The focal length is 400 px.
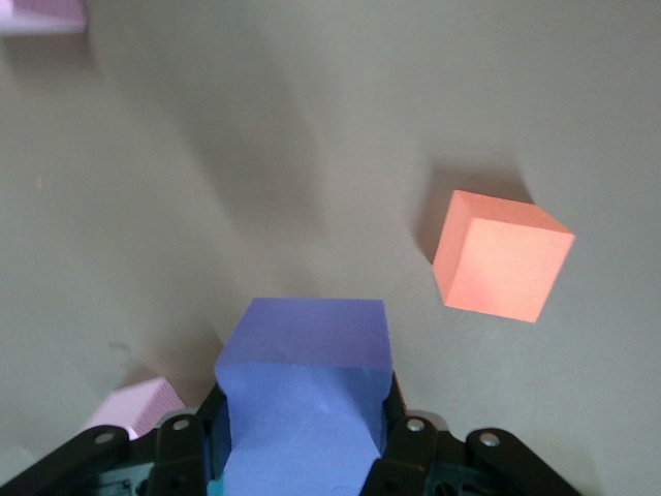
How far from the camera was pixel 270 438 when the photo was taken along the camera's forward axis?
13.6 cm

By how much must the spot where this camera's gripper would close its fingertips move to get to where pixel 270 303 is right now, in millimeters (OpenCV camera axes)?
(-17, -41, 6)

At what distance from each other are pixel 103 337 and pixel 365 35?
32.8 cm

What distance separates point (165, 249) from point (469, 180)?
0.24m

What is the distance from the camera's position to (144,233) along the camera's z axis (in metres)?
0.31

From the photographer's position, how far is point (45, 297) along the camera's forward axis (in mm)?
343

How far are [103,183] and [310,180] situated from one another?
0.16 meters

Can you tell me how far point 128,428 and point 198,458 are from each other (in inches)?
10.86

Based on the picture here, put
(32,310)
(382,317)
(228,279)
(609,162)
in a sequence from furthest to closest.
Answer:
1. (32,310)
2. (228,279)
3. (609,162)
4. (382,317)

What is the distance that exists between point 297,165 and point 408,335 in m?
0.17

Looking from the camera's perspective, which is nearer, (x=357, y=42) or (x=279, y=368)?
(x=279, y=368)

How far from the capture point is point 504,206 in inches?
10.45

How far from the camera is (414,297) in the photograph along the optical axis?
1.049 feet

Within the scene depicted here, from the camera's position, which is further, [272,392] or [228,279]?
[228,279]

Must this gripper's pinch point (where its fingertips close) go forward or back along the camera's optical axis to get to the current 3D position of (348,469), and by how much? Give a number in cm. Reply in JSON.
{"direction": "back", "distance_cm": 2.6}

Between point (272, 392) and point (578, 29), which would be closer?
point (272, 392)

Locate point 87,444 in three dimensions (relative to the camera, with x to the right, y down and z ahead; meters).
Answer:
(-0.064, 0.050, 0.103)

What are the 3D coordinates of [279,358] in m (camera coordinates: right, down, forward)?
(-0.018, 0.035, 0.133)

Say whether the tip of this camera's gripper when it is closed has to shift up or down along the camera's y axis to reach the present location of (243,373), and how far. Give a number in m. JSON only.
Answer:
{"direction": "up", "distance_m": 0.023}

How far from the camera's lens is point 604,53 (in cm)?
24.5

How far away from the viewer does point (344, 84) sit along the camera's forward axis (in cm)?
26.2

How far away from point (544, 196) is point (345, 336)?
21.0cm

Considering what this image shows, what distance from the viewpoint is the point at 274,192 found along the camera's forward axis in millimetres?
294

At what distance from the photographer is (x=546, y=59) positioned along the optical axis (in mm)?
249

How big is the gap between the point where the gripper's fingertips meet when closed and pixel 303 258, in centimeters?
16.0

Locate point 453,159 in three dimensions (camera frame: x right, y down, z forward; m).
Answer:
(0.083, -0.064, 0.276)

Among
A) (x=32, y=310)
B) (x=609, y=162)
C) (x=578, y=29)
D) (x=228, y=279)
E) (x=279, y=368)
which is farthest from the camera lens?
(x=32, y=310)
